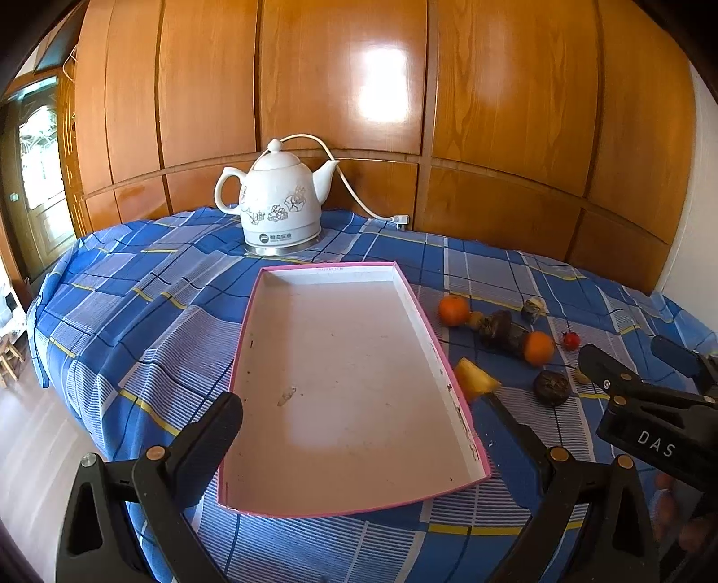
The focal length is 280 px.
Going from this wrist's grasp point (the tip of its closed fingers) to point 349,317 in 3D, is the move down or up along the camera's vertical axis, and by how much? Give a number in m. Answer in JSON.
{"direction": "up", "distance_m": 0.030}

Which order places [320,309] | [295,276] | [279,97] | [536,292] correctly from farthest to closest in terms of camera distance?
1. [279,97]
2. [536,292]
3. [295,276]
4. [320,309]

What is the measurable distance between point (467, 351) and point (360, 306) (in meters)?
0.141

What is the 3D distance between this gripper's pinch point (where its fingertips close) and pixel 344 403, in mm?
113

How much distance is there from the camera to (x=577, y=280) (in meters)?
0.440

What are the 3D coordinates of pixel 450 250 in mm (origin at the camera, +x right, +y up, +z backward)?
(181, 120, -502)

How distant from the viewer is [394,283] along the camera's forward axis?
1.232 ft

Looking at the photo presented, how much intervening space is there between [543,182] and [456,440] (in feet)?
1.815

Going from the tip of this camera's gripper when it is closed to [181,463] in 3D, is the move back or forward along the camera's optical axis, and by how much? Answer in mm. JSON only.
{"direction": "back", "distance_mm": 72}

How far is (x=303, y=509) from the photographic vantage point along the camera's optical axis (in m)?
0.158

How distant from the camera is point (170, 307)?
1.078 ft

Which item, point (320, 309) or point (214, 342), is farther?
point (320, 309)

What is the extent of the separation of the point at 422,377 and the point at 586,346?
0.159 metres

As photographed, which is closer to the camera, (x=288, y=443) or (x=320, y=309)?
(x=288, y=443)

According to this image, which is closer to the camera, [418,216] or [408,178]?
[408,178]

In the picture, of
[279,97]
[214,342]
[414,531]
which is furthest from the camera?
[279,97]

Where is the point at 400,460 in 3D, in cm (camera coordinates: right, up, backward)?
(3.4, -11.5, -19.2)

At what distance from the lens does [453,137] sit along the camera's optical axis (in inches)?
17.62

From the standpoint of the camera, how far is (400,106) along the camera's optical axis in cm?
43.5

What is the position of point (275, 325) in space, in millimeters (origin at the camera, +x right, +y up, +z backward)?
(-95, -14, -312)

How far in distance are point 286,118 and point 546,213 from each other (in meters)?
0.620

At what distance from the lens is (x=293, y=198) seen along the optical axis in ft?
1.363

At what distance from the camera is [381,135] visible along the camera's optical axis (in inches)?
19.03

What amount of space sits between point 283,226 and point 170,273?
22.0 cm

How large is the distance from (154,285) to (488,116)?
27.28 inches

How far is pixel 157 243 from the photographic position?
0.540m

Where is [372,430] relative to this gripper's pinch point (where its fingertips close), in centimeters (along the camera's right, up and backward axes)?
(1.3, -6.2, -8.3)
